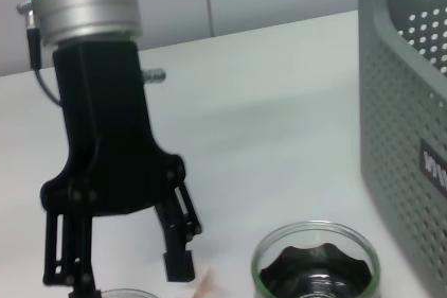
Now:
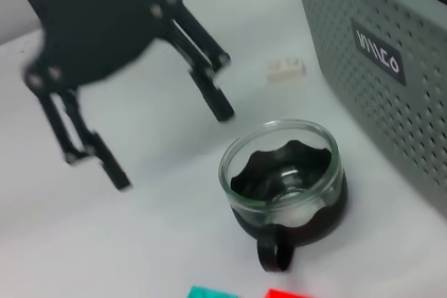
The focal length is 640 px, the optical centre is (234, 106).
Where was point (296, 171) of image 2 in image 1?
[327, 275]
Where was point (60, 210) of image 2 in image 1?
hidden
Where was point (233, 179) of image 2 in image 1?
[262, 271]
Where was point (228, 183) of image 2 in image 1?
[257, 275]
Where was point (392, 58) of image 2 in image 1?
out of view
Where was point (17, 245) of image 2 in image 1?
[19, 287]
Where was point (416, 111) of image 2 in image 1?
out of view
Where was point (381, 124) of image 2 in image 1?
[427, 250]
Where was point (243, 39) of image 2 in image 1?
[282, 121]
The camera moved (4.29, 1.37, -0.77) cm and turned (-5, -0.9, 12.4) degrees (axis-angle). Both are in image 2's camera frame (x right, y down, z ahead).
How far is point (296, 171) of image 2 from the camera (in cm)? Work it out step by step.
Match in image 1: (327, 275)
Lens distortion: small
Corrected for the turn = (327, 275) rotated by (5, 0.9, -12.4) degrees = (363, 193)
Parallax in x = 363 − 296 = 67 px
Pixels from centre = 363 − 234 = 129 px
Depth = (focal length × move right − pixels from centre × move ahead) ÷ parallax = (640 × 4.29 − 129 × (-0.77)) ÷ 67 = (2745.6 − (-99.33)) ÷ 67 = 2844.93 ÷ 67 = 42.5 cm
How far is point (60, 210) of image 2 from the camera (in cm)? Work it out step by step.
Match in image 1: hidden, so can't triangulate
Depth ≈ 49.3 cm
